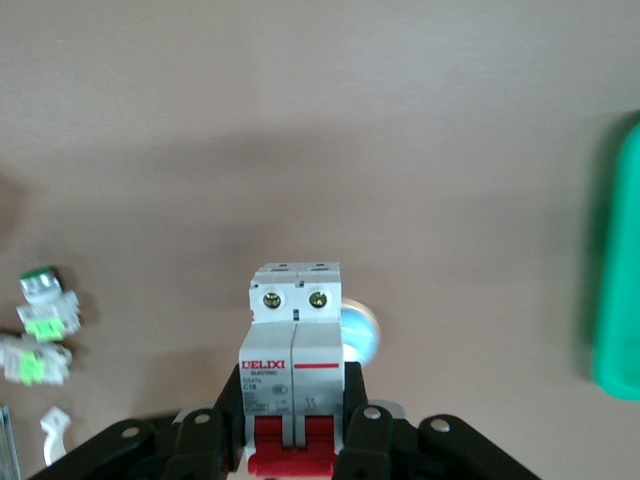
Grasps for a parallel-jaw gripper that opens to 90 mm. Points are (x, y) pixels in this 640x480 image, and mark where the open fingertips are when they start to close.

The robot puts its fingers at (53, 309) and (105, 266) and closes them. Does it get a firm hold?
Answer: No

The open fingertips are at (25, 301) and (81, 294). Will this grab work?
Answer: Yes

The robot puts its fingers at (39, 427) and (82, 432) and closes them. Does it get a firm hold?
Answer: Yes

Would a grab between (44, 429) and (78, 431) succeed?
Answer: Yes

